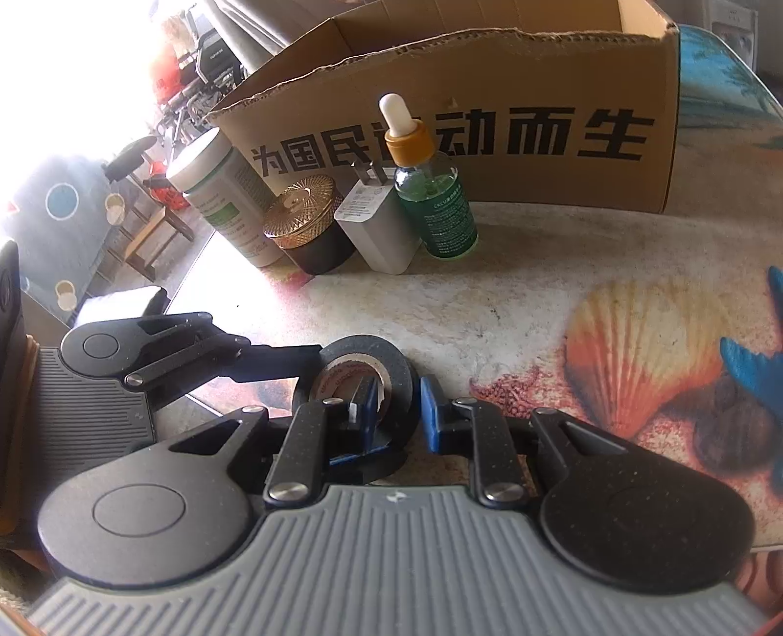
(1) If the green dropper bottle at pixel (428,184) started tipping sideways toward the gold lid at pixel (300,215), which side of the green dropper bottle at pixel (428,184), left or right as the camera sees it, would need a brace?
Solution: left
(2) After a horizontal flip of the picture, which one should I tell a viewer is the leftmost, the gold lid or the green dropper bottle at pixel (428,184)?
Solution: the green dropper bottle
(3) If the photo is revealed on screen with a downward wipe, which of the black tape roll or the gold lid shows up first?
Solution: the gold lid
